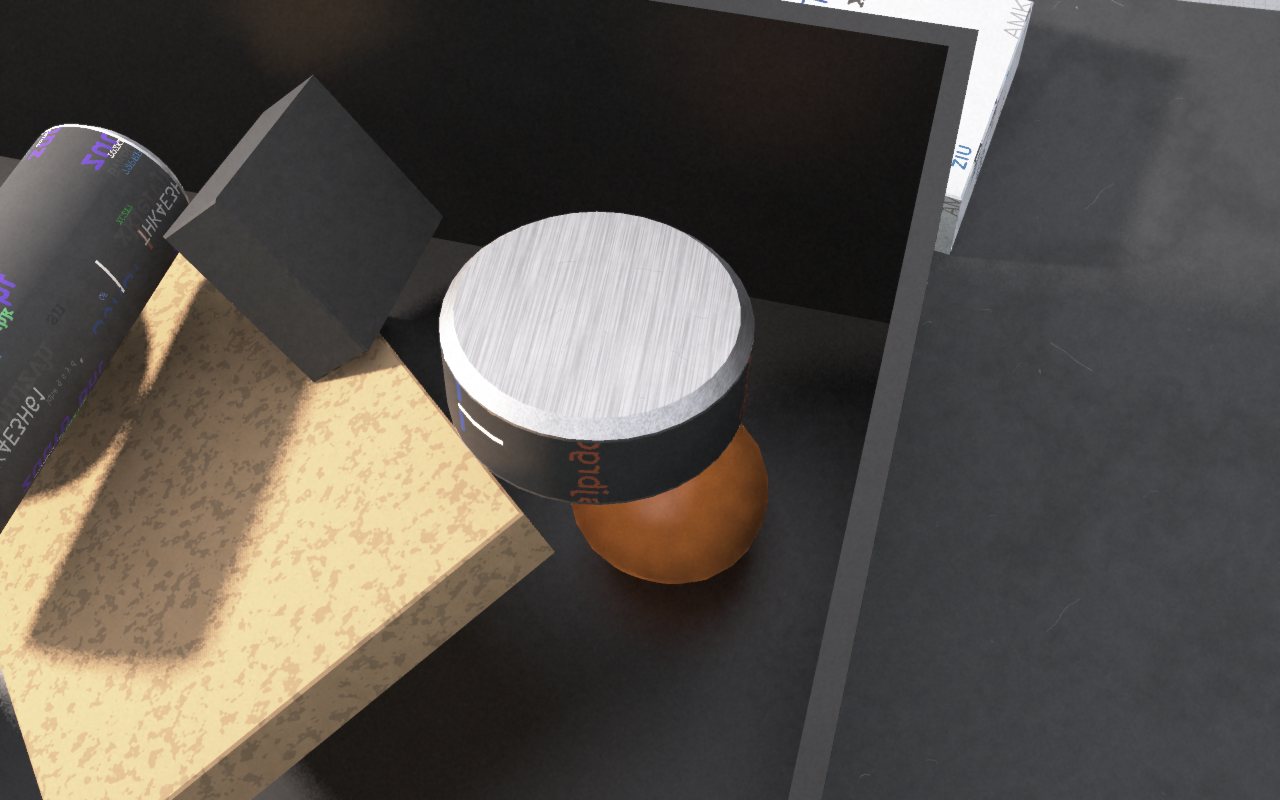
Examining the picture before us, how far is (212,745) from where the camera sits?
363mm

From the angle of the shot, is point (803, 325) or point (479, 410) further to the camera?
point (803, 325)

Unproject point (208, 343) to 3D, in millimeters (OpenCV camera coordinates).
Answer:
(-141, -18, 466)

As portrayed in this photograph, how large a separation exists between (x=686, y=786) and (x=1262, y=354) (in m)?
0.269

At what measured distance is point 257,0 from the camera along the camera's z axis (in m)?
0.467

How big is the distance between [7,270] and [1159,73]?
450mm

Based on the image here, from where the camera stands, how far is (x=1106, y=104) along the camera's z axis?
1.936 ft

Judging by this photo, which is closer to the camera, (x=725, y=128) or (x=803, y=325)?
(x=725, y=128)

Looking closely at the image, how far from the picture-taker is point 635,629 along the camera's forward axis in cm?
50.9

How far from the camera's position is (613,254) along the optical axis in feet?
1.301

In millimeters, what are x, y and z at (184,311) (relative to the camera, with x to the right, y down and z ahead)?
(-153, -30, 481)

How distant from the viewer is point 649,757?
1.606 feet

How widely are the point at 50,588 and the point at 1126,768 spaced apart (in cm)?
34.8

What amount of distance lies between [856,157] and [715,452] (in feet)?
0.421

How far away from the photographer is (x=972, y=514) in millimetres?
520

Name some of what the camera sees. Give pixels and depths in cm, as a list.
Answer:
- box (308, 230): 41.9 cm

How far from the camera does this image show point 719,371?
369 mm
